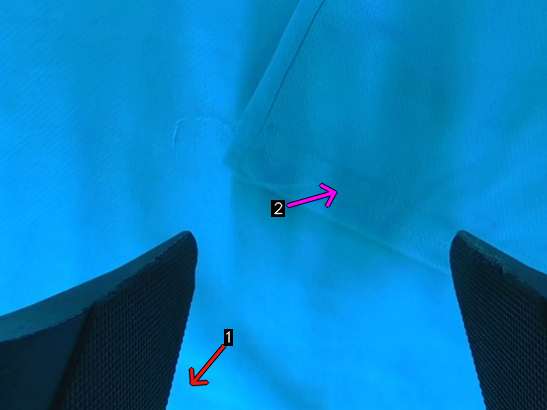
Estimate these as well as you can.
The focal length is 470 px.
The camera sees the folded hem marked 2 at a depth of 18cm.
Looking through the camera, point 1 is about 22cm away.
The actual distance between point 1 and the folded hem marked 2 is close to 11cm.
